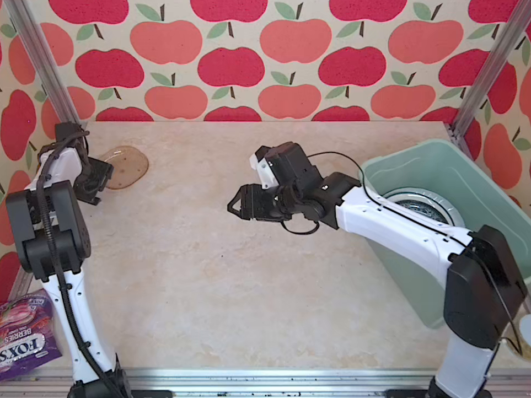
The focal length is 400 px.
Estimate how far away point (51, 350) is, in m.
0.81
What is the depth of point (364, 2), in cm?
98.7
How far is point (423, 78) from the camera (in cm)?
114.6
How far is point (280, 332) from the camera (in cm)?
85.5
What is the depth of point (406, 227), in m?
0.54
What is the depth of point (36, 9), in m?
0.98
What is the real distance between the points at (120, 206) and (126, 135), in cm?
25.2
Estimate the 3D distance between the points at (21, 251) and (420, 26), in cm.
101.0
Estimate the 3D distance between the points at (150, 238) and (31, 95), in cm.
49.4
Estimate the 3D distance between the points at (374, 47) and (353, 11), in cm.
12.4
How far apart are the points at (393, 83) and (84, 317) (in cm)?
98.6
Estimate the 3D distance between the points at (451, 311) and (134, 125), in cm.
100.6
